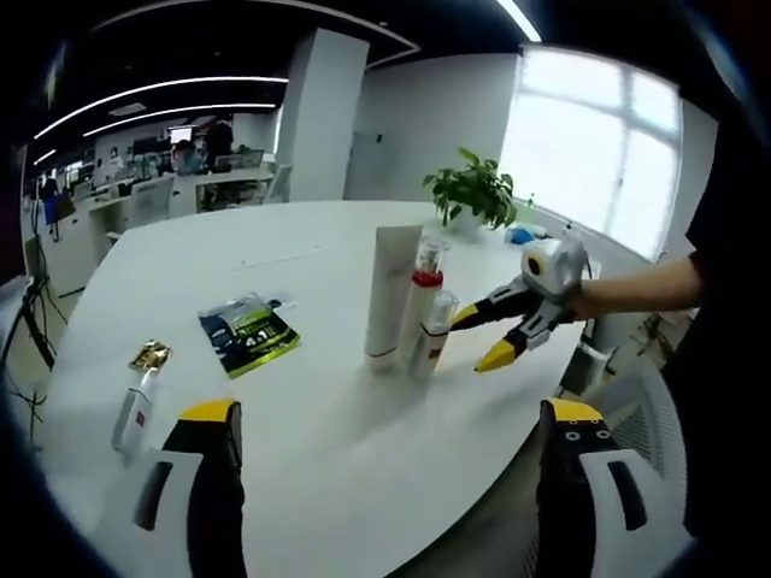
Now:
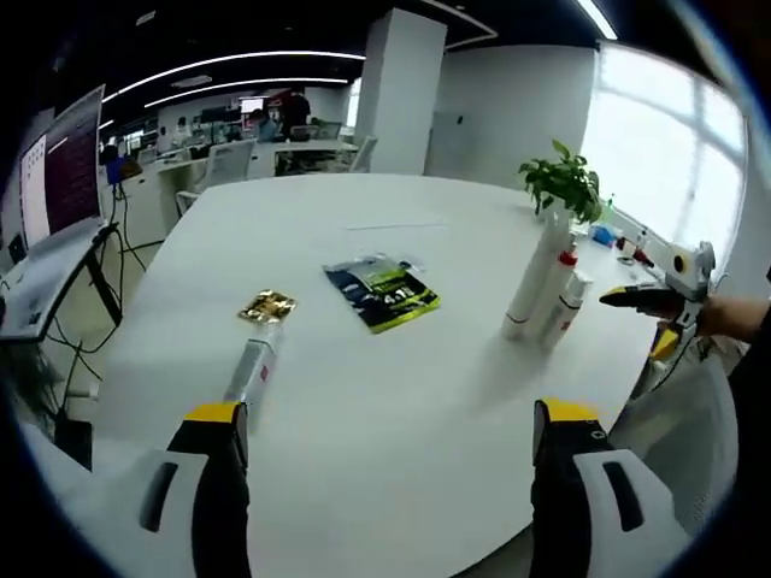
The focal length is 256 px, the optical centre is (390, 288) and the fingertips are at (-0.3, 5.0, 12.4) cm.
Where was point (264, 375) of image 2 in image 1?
[140, 420]
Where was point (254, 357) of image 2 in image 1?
[131, 404]
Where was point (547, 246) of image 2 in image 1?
[385, 271]
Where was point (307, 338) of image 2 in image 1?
[177, 386]
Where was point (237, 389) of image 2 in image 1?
[119, 434]
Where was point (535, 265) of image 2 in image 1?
[382, 293]
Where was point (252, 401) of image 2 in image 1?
[129, 446]
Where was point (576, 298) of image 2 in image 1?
[438, 323]
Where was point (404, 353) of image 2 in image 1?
[256, 396]
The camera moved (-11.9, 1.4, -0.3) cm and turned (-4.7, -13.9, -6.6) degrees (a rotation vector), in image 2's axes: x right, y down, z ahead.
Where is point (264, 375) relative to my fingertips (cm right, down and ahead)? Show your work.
Same point in image 1: (140, 420)
Lens distortion: too large to triangulate
Depth by eye ≈ 22.3 cm
Right of the camera ≈ -12.7 cm
Down from the camera ≈ 8.7 cm
From the fingertips = (right, down, depth) - fingertips = (-12.7, 8.7, 22.3) - (-0.3, 5.0, 12.4) = (-12.4, 3.7, 9.9) cm
Would closing now pinch that exact spot? no
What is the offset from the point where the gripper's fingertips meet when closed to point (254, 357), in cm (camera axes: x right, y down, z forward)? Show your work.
Same point in image 1: (131, 404)
Lens distortion: too large to triangulate
Depth by eye ≈ 22.1 cm
Right of the camera ≈ -13.5 cm
Down from the camera ≈ 6.8 cm
From the fingertips = (right, down, depth) - fingertips = (-13.5, 6.8, 22.1) - (-0.3, 5.0, 12.4) = (-13.2, 1.8, 9.7) cm
Would closing now pinch that exact spot? no
